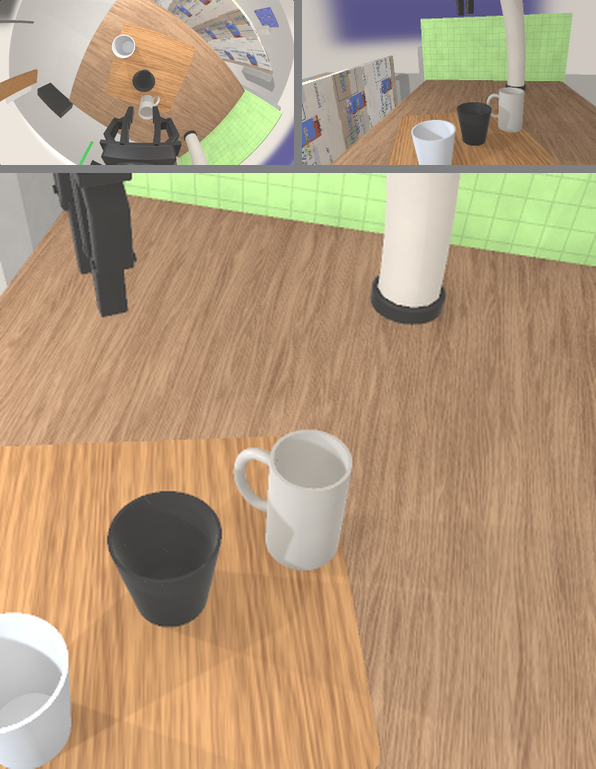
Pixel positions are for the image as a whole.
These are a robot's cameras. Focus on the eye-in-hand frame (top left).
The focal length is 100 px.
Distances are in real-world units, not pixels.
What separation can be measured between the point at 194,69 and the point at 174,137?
0.428 meters

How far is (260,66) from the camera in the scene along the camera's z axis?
396 mm

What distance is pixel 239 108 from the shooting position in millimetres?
475

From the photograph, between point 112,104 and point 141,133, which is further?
point 141,133

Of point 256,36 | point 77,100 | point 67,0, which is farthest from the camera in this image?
point 67,0

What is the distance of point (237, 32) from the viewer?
376 mm

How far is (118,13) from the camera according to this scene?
389 millimetres

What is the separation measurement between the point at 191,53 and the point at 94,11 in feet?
4.613

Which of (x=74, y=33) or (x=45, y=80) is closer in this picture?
(x=74, y=33)

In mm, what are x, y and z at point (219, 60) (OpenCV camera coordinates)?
(375, -115, 441)

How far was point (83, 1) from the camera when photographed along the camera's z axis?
1.014 metres

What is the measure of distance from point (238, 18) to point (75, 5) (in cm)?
191.5

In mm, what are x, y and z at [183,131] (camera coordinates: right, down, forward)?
(232, 306, 579)

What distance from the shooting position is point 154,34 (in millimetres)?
419

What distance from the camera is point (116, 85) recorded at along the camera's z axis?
1.620 feet

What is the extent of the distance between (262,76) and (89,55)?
1966 mm

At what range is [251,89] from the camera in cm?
97.3
